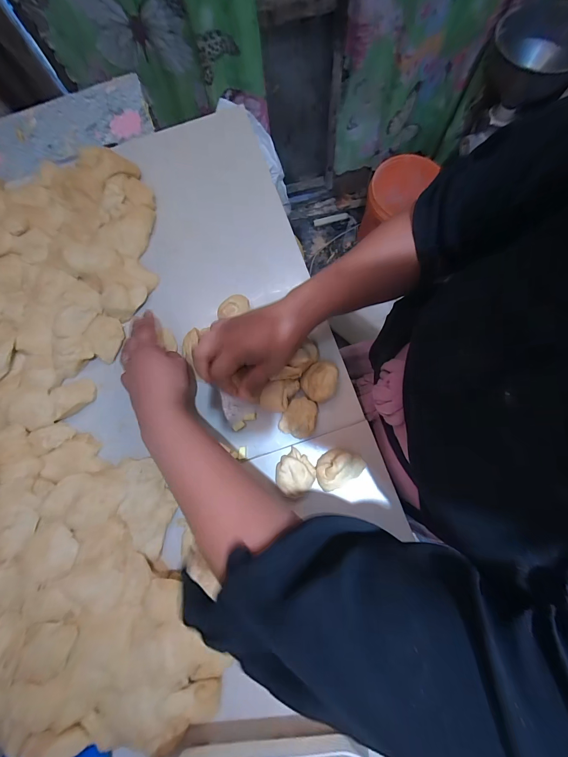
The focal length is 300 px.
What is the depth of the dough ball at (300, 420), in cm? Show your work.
Endpoints: (309, 399), (293, 436)
Physical size ≈ 5.3 cm
Size in pixels = √((309 − 293)² + (436 − 399)²) = 40 px
Distance = focal length × physical size / size in pixels = 300 × 5.3 / 40 = 39.8 cm
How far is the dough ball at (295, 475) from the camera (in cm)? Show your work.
Endpoints: (281, 457), (309, 491)
Physical size ≈ 5.5 cm
Size in pixels = √((309 − 281)² + (491 − 457)²) = 44 px
Distance = focal length × physical size / size in pixels = 300 × 5.5 / 44 = 37.5 cm
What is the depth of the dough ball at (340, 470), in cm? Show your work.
Endpoints: (318, 483), (360, 457)
Physical size ≈ 6.2 cm
Size in pixels = √((360 − 318)² + (483 − 457)²) = 49 px
Distance = focal length × physical size / size in pixels = 300 × 6.2 / 49 = 38.0 cm
